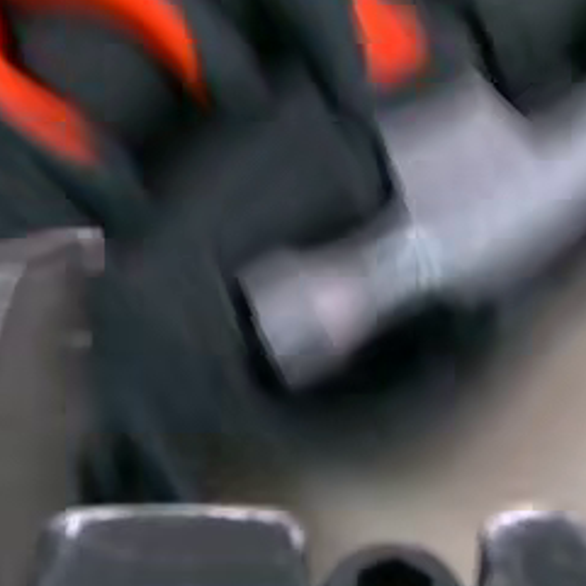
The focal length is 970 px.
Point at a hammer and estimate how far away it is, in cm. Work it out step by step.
Position in the image: (502, 188)
Edge pixels: (425, 94), (528, 273)
Span in the image = sqrt((528 - 425)^2 + (273 - 94)^2) = 207 px
Actual span ≈ 4.2 cm
Distance from the camera = focal length * actual span / span in the image = 970 * 4.2 / 207 = 19.7 cm
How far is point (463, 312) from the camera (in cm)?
18.3
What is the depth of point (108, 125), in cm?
21.5
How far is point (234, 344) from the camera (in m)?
0.184
